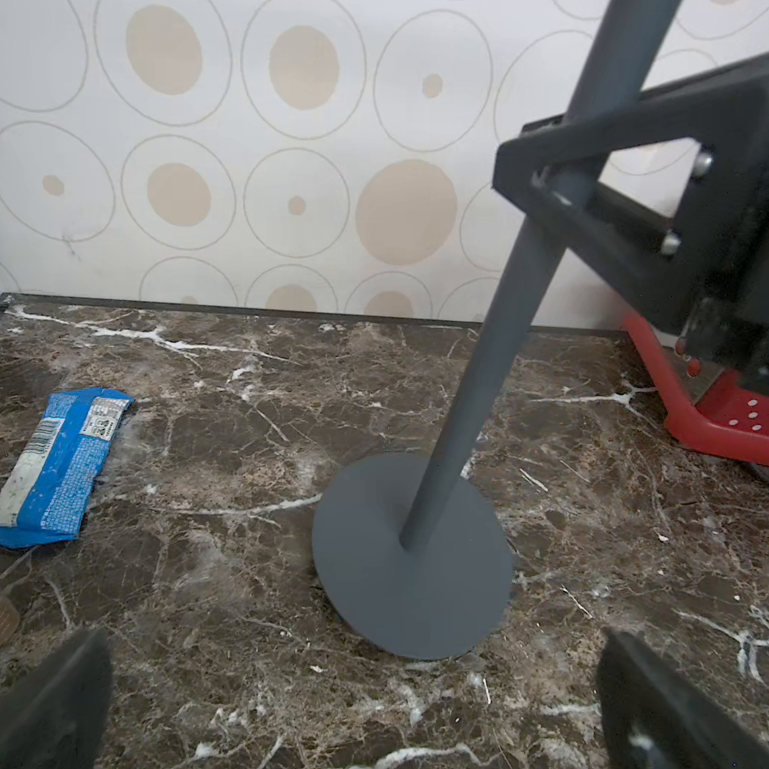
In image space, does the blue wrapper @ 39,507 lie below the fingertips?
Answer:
No.
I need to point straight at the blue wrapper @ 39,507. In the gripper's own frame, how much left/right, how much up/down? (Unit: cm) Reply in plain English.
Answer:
Move 20.6 centimetres left and 12.8 centimetres down.
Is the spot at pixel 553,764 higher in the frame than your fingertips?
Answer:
No.
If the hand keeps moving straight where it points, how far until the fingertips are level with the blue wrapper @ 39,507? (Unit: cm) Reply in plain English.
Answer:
About 19.1 centimetres along the axis.
